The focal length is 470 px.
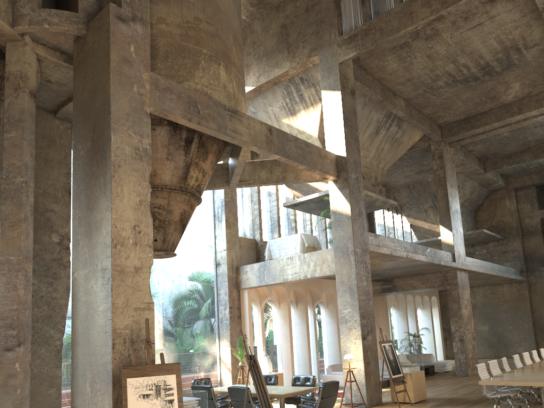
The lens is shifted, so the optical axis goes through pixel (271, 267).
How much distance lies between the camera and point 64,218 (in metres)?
9.16

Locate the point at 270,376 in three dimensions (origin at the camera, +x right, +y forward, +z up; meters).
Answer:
(-0.04, 11.17, -2.61)

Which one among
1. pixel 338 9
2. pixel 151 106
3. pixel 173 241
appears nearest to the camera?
pixel 151 106

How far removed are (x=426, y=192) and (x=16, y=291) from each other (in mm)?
20438

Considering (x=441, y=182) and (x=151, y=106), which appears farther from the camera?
(x=441, y=182)

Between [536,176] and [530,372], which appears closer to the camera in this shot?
[530,372]

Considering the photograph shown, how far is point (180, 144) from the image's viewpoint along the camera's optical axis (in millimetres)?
9318

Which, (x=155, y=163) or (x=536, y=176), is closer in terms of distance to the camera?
(x=155, y=163)

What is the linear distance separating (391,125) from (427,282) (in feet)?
19.7

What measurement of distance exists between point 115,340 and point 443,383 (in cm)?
1202

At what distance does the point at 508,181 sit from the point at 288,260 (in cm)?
1705

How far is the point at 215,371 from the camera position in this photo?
169 feet

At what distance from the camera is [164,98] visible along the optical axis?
8.06m

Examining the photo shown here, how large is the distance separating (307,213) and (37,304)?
37.5 feet

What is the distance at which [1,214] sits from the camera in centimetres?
654

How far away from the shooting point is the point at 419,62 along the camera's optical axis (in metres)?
13.5

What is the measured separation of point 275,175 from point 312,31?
4370mm

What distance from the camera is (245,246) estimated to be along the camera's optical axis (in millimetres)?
15453

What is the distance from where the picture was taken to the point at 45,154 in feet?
29.8

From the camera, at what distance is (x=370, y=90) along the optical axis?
45.4ft

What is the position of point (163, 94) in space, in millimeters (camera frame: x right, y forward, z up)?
(-1866, 8057, 2974)

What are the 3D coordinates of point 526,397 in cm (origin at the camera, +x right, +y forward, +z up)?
(562, 1030, -287)

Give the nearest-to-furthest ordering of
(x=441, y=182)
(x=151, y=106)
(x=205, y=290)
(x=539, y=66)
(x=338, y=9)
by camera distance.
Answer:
(x=151, y=106) < (x=338, y=9) < (x=539, y=66) < (x=441, y=182) < (x=205, y=290)
